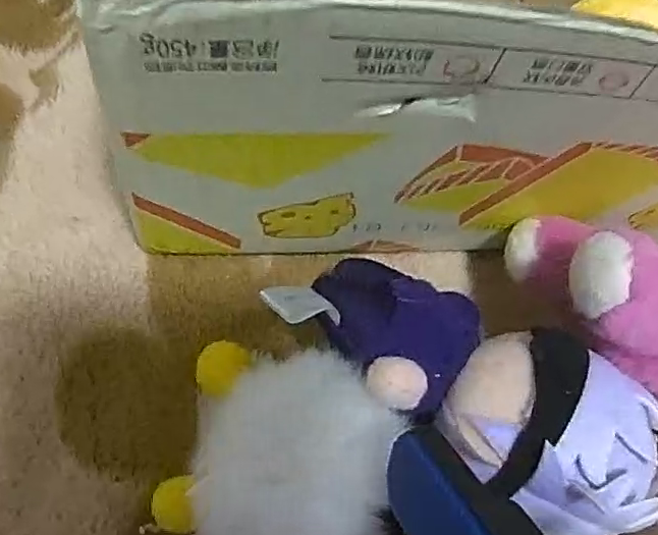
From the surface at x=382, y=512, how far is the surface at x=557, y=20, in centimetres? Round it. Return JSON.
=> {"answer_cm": 11}
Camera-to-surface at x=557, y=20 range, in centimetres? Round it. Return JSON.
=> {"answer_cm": 11}
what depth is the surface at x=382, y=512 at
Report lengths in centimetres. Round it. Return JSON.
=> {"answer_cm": 14}
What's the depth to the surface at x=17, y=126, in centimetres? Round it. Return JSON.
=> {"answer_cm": 21}
